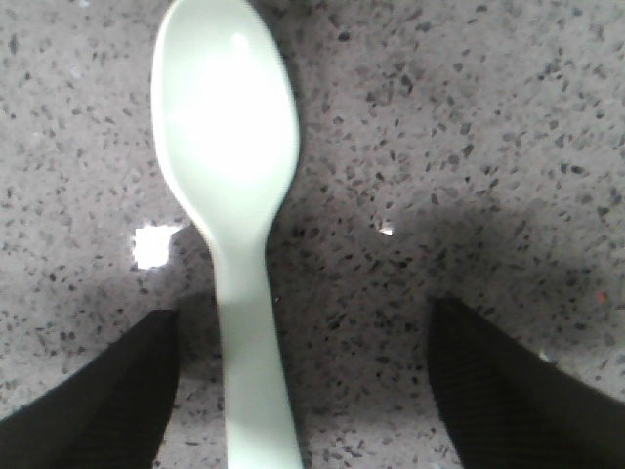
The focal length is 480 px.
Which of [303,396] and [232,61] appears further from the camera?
[303,396]

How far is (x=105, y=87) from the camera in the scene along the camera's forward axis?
0.118 meters

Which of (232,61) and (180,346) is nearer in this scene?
(232,61)

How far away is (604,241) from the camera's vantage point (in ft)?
0.399

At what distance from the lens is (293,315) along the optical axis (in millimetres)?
126

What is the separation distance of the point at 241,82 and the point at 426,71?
44mm

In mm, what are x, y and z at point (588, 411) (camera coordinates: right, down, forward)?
(43, 30, 73)

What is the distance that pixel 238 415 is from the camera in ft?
0.397

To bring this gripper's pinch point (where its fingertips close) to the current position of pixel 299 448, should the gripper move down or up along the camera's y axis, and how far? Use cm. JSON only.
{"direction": "down", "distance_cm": 3.3}

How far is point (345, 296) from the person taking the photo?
0.410ft

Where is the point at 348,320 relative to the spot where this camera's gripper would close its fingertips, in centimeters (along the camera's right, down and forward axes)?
(1.2, -0.2, 0.5)

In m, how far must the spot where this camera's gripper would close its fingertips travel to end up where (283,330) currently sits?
0.008

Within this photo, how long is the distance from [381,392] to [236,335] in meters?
0.042

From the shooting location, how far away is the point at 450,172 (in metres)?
0.120

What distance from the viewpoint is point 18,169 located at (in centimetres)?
12.1

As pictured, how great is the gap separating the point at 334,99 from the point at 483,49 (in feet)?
0.121

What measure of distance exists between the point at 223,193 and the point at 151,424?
0.171 feet

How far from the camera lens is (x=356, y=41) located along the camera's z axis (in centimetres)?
11.5

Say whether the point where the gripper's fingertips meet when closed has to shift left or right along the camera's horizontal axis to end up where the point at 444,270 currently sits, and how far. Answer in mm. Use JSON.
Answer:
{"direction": "right", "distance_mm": 36}

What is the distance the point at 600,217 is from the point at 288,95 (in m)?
0.082

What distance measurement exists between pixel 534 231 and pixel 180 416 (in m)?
0.104

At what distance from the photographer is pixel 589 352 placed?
126mm

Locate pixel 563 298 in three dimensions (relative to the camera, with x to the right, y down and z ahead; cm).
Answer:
(6.6, 2.2, 12.4)

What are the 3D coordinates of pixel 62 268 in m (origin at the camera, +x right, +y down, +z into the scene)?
(-0.062, 0.014, 0.125)
